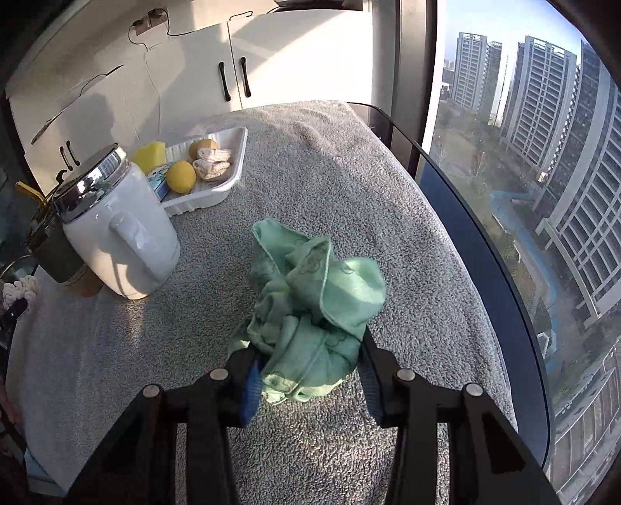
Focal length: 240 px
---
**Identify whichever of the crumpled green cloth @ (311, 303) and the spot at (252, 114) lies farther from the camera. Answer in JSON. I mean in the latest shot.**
{"result": "spot at (252, 114)"}

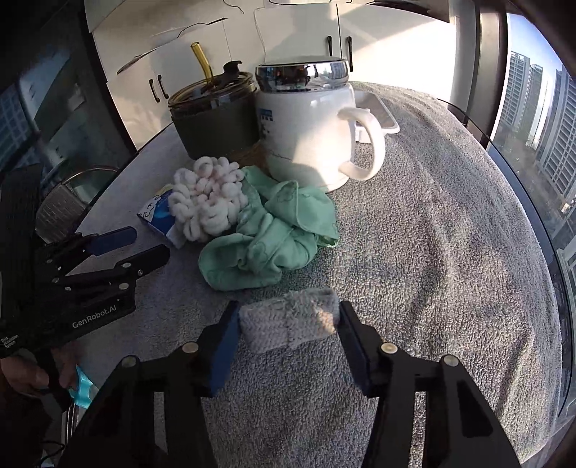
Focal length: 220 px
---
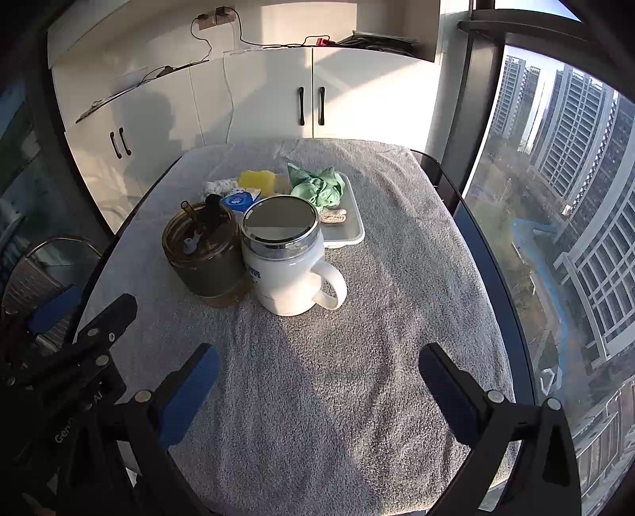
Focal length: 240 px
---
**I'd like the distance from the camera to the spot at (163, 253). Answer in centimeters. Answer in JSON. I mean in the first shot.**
{"result_cm": 16.7}

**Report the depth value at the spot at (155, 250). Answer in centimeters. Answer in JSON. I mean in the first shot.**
{"result_cm": 14.9}

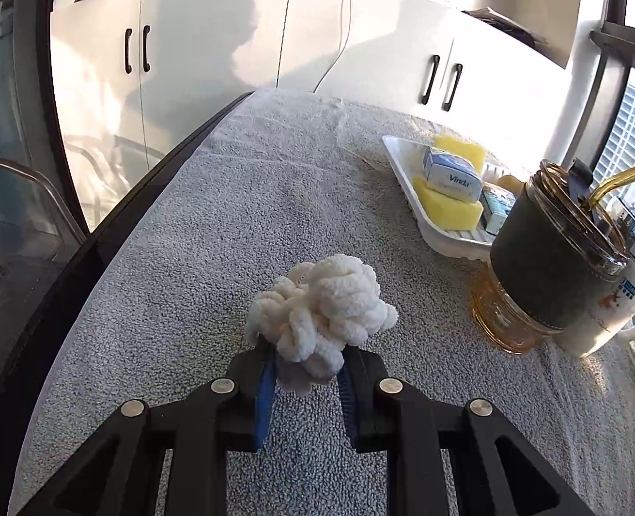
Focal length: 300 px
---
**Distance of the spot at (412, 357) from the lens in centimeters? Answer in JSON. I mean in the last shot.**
{"result_cm": 16.0}

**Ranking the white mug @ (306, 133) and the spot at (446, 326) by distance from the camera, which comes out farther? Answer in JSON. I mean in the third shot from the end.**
{"result": "white mug @ (306, 133)"}

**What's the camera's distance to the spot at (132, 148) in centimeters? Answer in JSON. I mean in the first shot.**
{"result_cm": 47.0}

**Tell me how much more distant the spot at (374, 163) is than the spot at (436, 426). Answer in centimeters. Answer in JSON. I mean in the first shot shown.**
{"result_cm": 22.2}

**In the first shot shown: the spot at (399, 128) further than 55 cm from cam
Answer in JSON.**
{"result": false}

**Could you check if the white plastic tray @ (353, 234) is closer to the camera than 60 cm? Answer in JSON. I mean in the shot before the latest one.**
{"result": true}

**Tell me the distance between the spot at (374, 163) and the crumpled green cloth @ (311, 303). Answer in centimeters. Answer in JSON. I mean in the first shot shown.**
{"result_cm": 24.7}

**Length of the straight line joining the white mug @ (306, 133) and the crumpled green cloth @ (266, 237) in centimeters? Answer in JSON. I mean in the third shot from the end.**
{"result_cm": 9.0}

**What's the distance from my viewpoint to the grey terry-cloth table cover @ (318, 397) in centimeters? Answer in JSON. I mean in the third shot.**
{"result_cm": 23.2}

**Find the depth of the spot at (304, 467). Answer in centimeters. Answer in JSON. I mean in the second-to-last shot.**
{"result_cm": 18.6}

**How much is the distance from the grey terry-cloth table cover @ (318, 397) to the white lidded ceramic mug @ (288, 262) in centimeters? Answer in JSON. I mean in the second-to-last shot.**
{"result_cm": 14.2}

